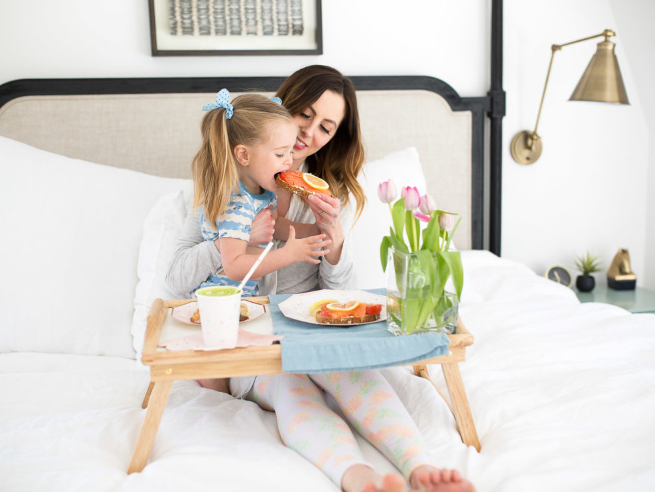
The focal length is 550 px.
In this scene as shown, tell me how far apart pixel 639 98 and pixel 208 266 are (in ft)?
6.97

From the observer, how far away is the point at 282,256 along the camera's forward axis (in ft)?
3.89

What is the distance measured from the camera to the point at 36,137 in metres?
1.97

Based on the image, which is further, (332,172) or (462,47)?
(462,47)

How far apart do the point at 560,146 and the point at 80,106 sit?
1956 mm

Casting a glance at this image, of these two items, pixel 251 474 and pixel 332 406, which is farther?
pixel 332 406

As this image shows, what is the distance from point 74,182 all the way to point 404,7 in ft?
4.69

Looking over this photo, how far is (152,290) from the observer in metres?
1.50

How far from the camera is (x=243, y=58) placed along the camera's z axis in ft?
6.93

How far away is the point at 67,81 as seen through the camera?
1964 millimetres

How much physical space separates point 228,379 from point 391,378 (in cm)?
37

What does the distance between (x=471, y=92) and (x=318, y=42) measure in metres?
0.68

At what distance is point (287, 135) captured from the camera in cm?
129

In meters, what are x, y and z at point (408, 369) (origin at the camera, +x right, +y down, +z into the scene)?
(0.18, 0.28, 1.26)

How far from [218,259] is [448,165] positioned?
1252mm

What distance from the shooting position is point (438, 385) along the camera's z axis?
1.20m

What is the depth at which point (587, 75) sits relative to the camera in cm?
208

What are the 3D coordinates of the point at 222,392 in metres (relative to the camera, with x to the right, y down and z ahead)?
(-0.23, 0.33, 1.24)

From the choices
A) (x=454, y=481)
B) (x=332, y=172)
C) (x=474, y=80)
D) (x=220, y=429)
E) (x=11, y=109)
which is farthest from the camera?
(x=474, y=80)

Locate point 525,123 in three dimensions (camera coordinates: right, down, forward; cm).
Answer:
(85, -53, 237)

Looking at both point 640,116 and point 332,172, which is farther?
point 640,116

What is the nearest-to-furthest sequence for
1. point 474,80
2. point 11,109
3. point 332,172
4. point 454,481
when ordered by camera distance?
1. point 454,481
2. point 332,172
3. point 11,109
4. point 474,80

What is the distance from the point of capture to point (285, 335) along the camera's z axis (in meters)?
0.97
